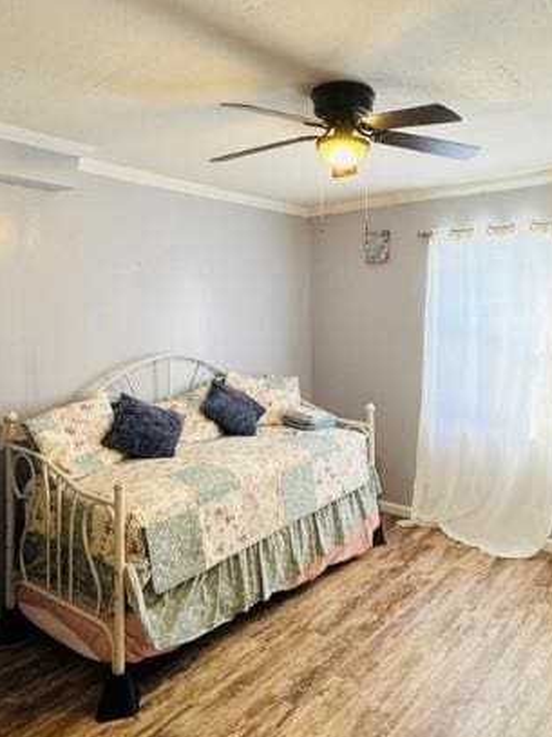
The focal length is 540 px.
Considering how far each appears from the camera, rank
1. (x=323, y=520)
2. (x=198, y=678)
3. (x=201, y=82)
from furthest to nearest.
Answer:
1. (x=323, y=520)
2. (x=198, y=678)
3. (x=201, y=82)

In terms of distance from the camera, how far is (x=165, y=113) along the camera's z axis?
2.39m

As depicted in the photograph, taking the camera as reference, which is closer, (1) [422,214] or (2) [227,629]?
(2) [227,629]

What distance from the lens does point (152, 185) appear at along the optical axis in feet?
11.6

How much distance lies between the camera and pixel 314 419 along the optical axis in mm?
3731

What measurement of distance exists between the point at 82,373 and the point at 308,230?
2304 mm

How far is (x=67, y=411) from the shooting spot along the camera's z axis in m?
3.04

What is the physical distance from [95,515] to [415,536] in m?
2.29

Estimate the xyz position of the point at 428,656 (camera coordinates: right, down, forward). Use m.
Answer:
(0.73, 1.31, 2.61)

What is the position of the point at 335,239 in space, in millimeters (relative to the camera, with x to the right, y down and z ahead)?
(528, -1127, 4471)

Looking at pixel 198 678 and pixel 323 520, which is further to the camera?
pixel 323 520

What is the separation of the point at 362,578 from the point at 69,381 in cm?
206

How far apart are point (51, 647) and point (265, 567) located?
1.05m

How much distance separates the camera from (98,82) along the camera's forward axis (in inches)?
82.7

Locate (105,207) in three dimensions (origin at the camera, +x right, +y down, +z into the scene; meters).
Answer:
(-1.01, -1.00, 3.32)

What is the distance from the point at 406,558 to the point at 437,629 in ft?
2.51

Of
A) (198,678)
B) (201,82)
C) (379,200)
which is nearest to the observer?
(201,82)

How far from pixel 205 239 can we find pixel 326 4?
2.53m

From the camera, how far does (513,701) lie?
2.29 metres

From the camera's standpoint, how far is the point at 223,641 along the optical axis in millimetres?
2831

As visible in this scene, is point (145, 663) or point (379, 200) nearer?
point (145, 663)

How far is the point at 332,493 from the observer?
3301 millimetres

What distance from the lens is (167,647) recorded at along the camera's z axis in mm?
2499
